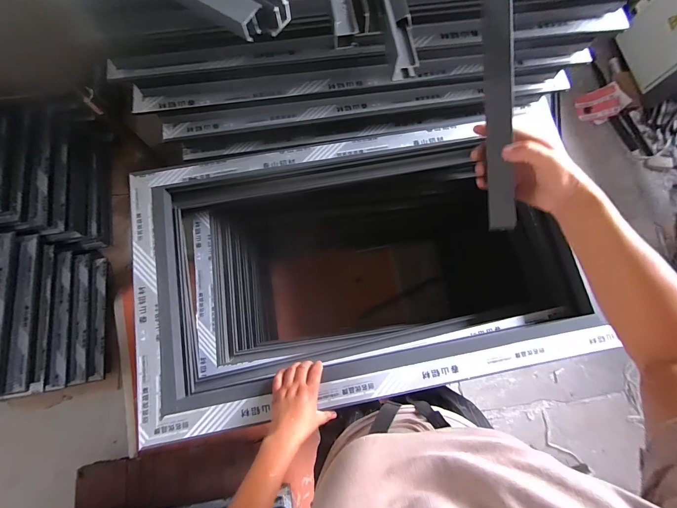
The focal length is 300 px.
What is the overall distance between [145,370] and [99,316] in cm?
105.0

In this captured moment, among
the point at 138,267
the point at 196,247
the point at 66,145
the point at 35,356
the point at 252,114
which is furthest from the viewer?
the point at 66,145

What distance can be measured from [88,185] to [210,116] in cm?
102.8

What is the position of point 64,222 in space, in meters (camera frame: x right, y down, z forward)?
(-1.102, -0.128, 1.205)

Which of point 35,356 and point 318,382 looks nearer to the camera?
point 318,382

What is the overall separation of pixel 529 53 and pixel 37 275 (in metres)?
1.631

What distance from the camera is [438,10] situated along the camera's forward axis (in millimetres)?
406

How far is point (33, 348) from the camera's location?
40.80 inches

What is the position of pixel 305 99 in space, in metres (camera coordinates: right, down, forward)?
(-0.074, -0.348, 0.675)

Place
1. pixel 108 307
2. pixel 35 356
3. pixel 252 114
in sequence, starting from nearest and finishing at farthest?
pixel 252 114 < pixel 35 356 < pixel 108 307

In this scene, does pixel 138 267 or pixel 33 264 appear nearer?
pixel 138 267

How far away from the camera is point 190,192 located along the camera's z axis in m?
0.693

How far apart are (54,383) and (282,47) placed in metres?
1.406

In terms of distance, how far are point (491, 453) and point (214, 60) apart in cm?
69.9

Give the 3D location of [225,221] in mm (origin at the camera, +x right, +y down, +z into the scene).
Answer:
(-336, -96, 889)

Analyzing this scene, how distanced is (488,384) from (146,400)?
138.5 centimetres

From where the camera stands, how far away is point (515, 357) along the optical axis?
0.584m

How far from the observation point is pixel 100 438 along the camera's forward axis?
4.588 feet

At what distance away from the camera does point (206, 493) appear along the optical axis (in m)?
1.232

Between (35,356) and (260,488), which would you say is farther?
(35,356)

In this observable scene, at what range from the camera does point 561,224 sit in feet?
1.337

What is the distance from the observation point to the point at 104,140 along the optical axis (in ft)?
4.553

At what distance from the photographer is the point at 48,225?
1.137 m
